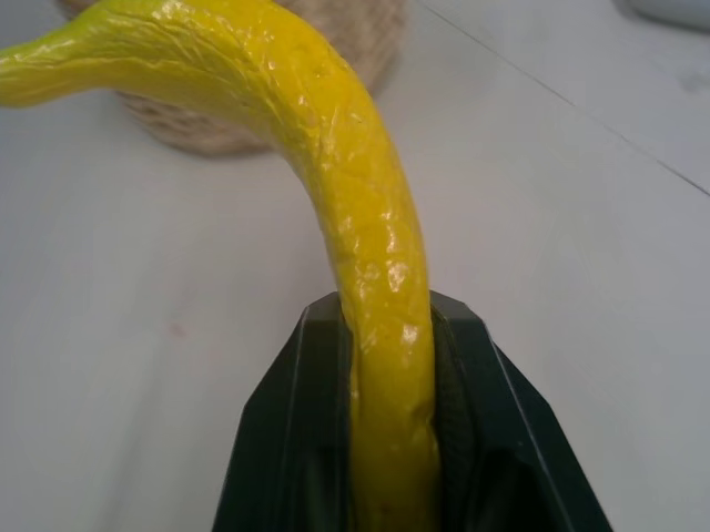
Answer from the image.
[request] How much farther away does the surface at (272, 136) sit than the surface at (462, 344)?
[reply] About 2.2 cm.
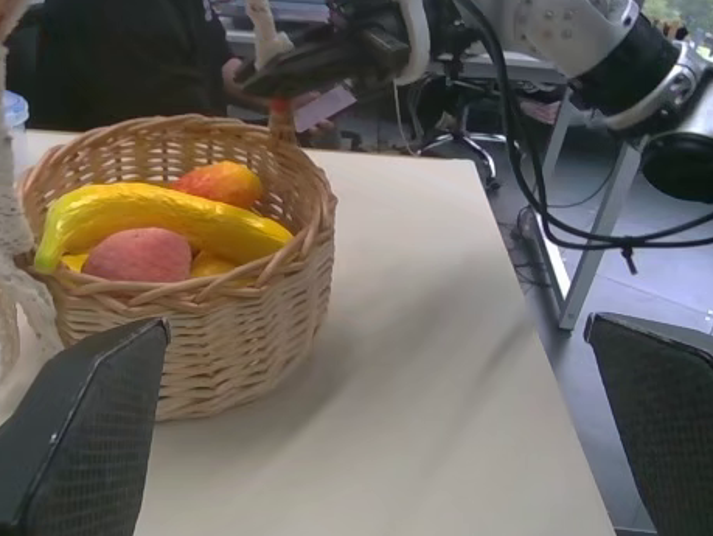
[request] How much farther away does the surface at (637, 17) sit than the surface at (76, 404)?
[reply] About 33.1 cm.
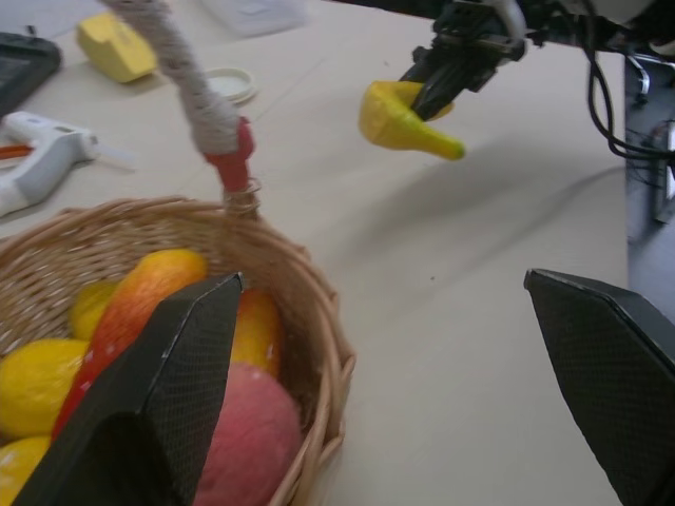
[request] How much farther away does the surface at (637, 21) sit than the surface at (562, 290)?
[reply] About 19.8 cm.
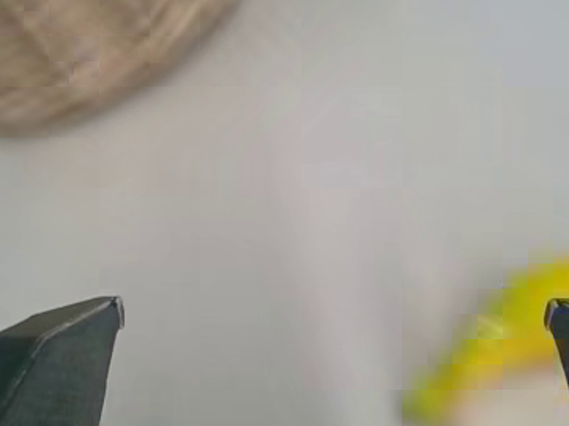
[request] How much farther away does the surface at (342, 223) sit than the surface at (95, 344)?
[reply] About 12.5 cm.
